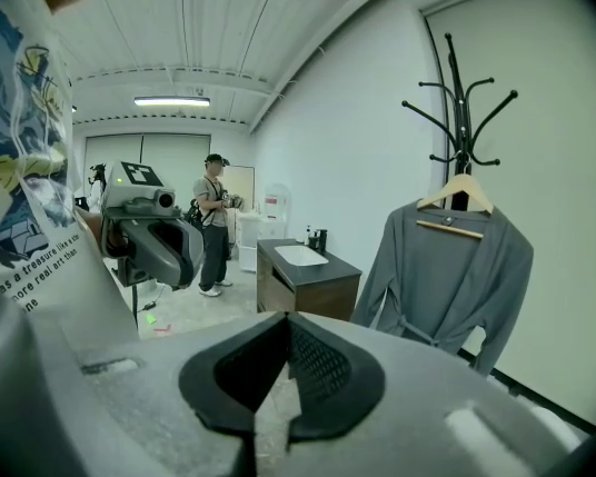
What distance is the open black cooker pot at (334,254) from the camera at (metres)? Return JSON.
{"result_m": null}
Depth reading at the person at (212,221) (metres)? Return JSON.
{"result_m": 1.60}
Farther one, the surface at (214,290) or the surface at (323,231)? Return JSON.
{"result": "surface at (214,290)"}
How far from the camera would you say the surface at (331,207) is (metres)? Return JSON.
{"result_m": 1.33}
